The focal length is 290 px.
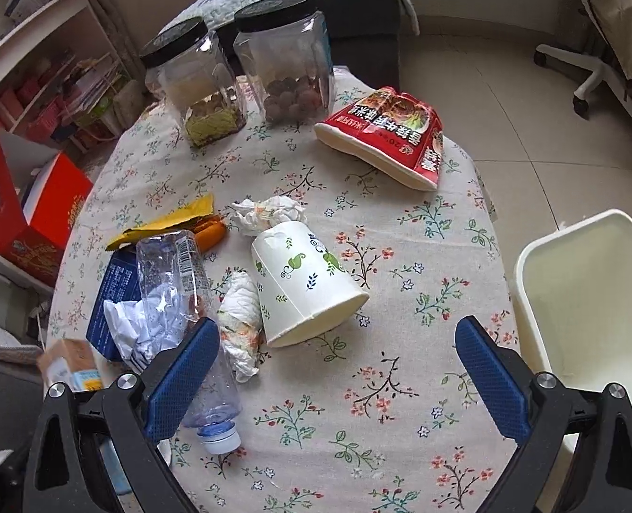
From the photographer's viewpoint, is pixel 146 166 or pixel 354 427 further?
pixel 146 166

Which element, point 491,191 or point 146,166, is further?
point 491,191

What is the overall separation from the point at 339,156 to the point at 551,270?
270mm

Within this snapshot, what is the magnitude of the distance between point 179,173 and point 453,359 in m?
0.382

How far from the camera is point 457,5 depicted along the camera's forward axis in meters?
0.722

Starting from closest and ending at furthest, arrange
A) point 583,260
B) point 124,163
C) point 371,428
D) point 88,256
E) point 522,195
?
point 371,428, point 583,260, point 88,256, point 124,163, point 522,195

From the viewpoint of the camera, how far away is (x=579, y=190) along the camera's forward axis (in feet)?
1.578

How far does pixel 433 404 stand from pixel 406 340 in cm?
5.7

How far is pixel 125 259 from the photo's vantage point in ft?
0.865

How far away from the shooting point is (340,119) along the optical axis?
0.278 metres

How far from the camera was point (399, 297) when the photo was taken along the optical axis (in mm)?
231

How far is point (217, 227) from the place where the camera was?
0.928 ft

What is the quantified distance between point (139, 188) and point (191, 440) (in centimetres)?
33.8

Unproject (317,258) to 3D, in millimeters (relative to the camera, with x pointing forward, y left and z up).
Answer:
(210, -1, -1)

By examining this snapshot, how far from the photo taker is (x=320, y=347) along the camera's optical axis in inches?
9.06

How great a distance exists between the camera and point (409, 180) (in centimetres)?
25.7

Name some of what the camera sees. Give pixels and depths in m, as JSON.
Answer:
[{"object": "crushed bottle", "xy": [183, 290], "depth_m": 0.202}]

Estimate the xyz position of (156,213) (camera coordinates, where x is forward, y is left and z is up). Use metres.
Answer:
(0.336, 0.209, 0.053)
